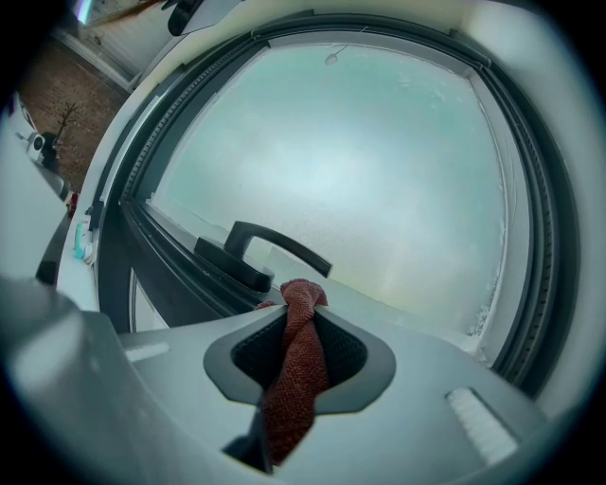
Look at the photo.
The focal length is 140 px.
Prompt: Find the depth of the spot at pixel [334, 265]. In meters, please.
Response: It's 0.165 m away.

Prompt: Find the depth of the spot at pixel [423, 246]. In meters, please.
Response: It's 0.145 m away.

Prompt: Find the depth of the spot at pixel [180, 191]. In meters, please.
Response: It's 0.254 m away.

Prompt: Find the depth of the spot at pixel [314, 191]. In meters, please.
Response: It's 0.182 m away.

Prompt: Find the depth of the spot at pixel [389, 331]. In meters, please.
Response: It's 0.139 m away.

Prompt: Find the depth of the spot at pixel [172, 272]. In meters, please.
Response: It's 0.119 m away.

